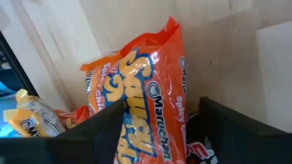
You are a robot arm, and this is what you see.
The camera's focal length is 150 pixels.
### how far left-right is the red packet at 146,98 relative to the hand
left 0.010 m

### What is the vertical displacement of the red packet at 146,98 from the gripper axis in the gripper's own frame?
up 0.014 m

